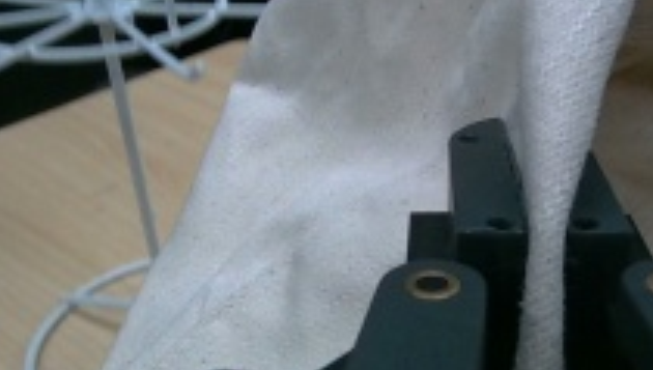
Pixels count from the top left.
### pixel (91, 309) or the cap at (542, 41) nearer to camera
The cap at (542, 41).

### Is it the case that pixel (645, 315) lies farther from the camera than pixel (166, 200)? Yes or no?
No.

### Less than 12 centimetres between the lens and pixel (471, 175)? Yes or no?
Yes.

### Of the two, pixel (135, 101) and pixel (116, 281), which one is farther back?
Pixel (135, 101).

### From this vantage point, how far off is pixel (104, 122)? Roughly is fine.
64 centimetres.

